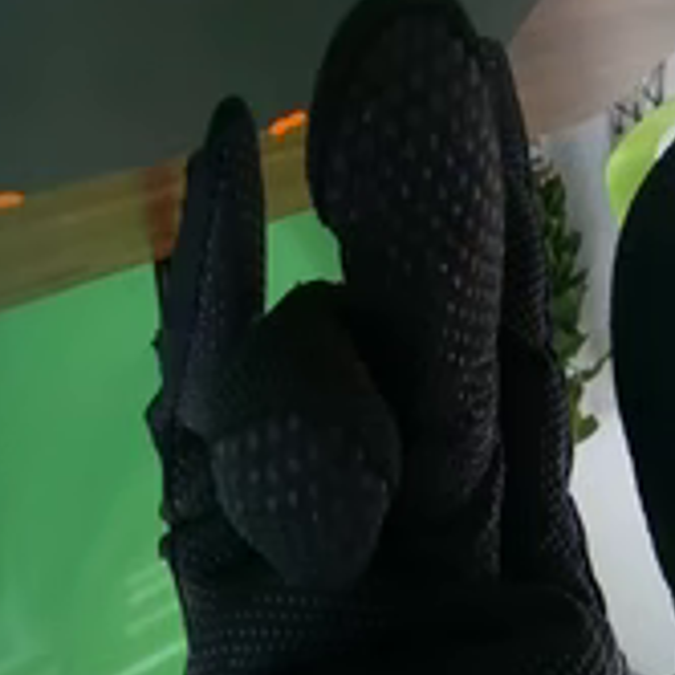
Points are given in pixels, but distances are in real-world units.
Going straight from pixel (x=148, y=262) to pixel (x=595, y=420) covers 301.3 cm.
From the viewpoint of this photo, pixel (x=87, y=506) is 114.5 cm away.
Between pixel (x=10, y=595) and pixel (x=148, y=262), the one that comes first in depth is pixel (x=148, y=262).
Along the camera's viewing axis, pixel (x=26, y=656) is 111.4 cm out.
Taking depth into account, pixel (x=624, y=489) and pixel (x=87, y=506) are 285.7 cm apart.
